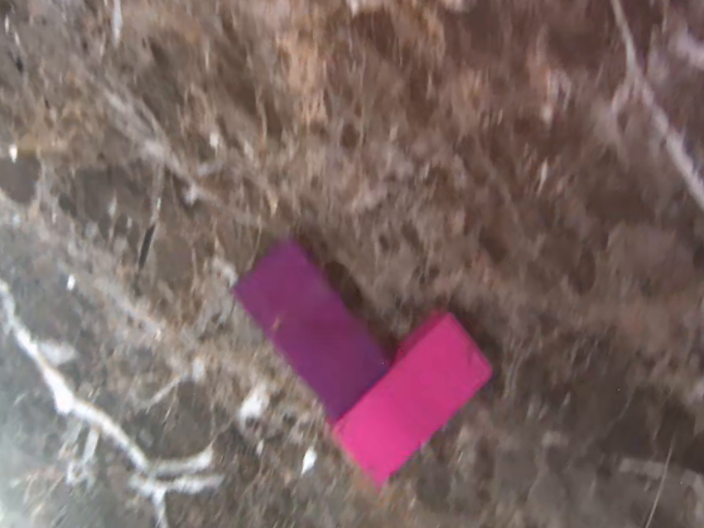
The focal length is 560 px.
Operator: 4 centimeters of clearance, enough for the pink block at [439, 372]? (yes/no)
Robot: Yes
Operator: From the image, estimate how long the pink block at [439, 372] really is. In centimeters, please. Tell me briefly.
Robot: The span of the pink block at [439, 372] along its longest direction is 6.1 centimeters.
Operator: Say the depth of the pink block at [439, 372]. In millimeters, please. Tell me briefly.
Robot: The camera is separated from the pink block at [439, 372] by 210 millimeters.
